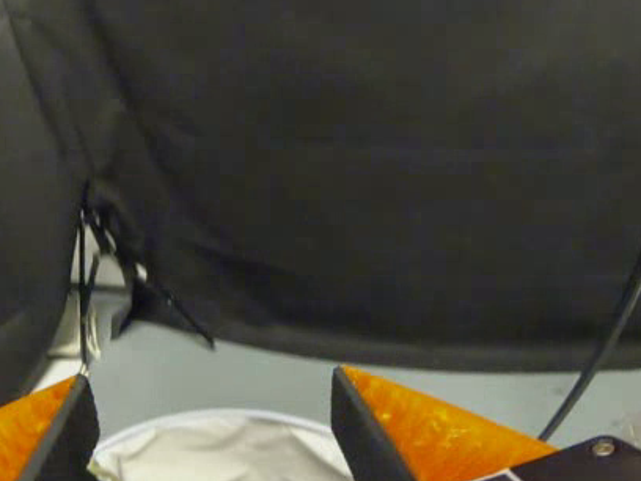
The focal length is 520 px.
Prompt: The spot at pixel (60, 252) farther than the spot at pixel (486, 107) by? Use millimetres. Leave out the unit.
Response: 244

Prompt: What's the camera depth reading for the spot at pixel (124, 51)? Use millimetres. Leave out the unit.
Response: 818

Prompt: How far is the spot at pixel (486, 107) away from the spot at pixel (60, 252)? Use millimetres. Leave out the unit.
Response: 890

